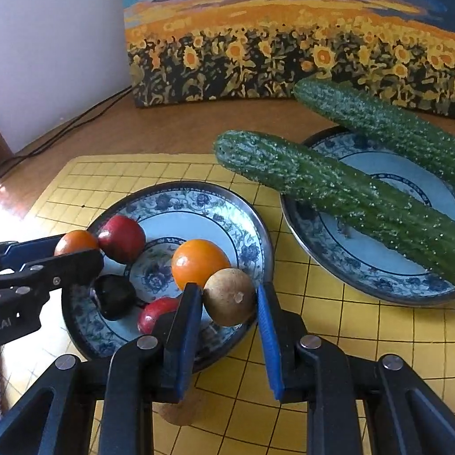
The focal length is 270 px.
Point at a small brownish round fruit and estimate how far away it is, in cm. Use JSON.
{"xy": [229, 291], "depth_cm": 11.3}
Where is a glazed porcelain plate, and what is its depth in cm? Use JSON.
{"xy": [354, 257], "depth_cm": 15.6}
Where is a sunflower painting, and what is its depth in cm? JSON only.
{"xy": [233, 9], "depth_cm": 26.9}
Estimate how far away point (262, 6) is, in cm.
26.0
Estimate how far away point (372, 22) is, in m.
0.232
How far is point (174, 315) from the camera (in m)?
0.094
